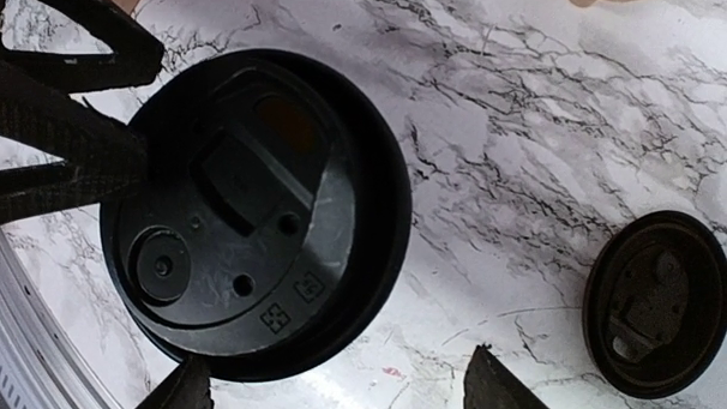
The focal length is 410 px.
1. Side of the round black plastic lid at column 656, row 290 with respect to the end effector: left or right? Reply in plain English.
My answer: right.
2. Tell me how much farther the gripper must advance to line up with the round black plastic lid at column 656, row 290. No need to be exact. Reply in plain English.
0.05 meters from the fingertips.
